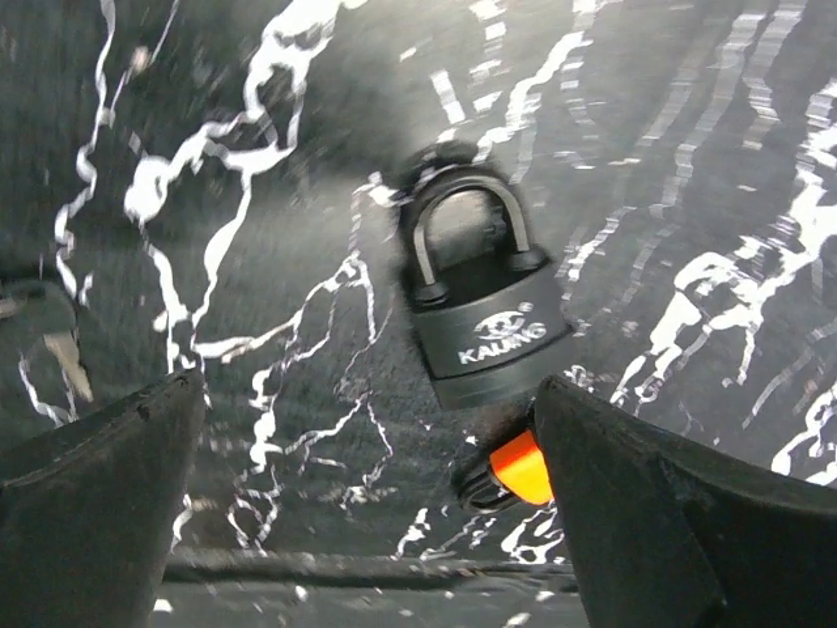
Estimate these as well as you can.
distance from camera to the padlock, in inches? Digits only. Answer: 7.8
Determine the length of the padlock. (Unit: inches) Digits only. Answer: 3.4
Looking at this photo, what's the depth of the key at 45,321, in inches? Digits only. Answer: 7.4
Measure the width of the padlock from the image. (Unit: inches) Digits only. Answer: 2.1
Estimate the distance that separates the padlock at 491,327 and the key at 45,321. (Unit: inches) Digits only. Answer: 6.0
